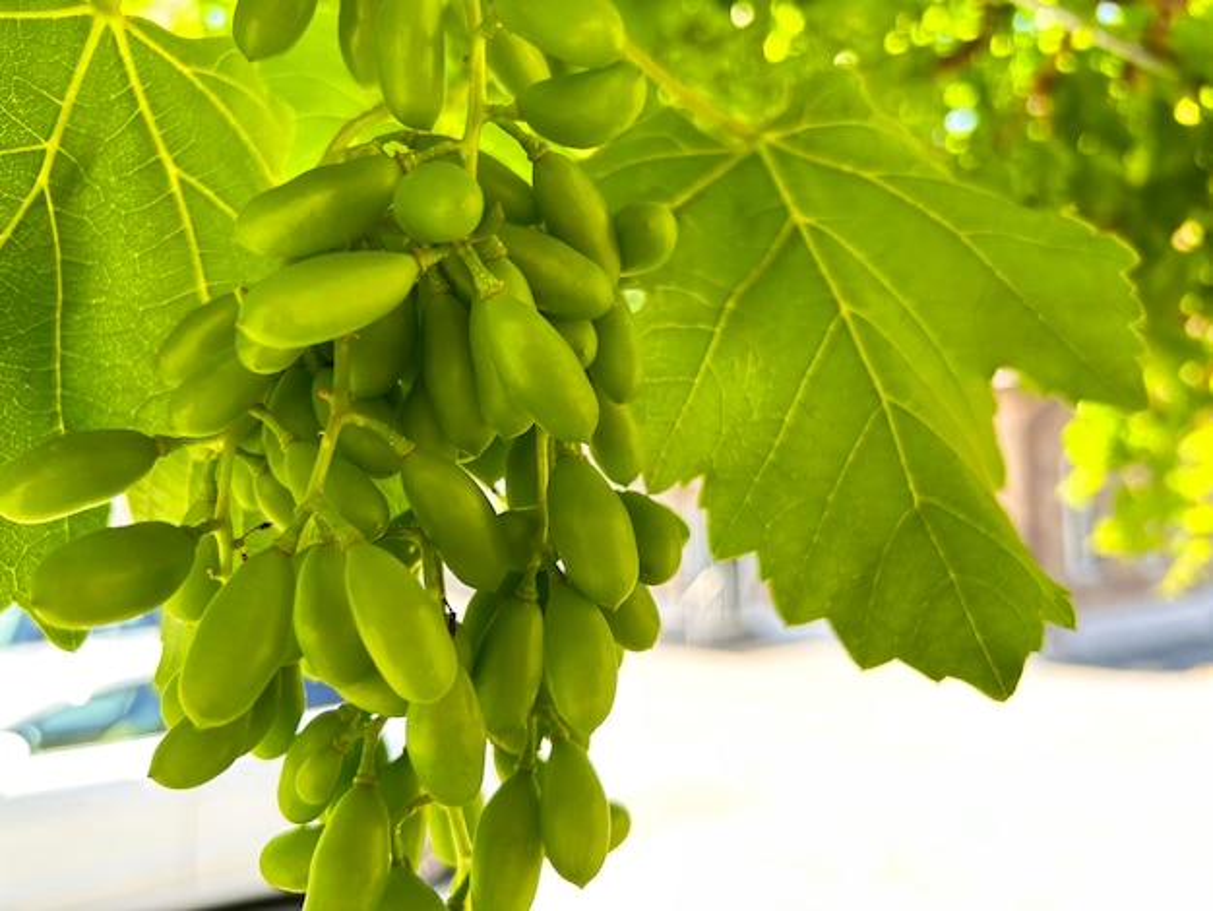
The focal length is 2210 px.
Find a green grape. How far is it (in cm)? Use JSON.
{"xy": [239, 640], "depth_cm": 25.4}
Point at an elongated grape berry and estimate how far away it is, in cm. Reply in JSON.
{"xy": [111, 574], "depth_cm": 26.7}
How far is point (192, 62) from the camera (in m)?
0.362
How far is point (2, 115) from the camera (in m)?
0.343
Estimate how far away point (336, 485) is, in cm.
26.6
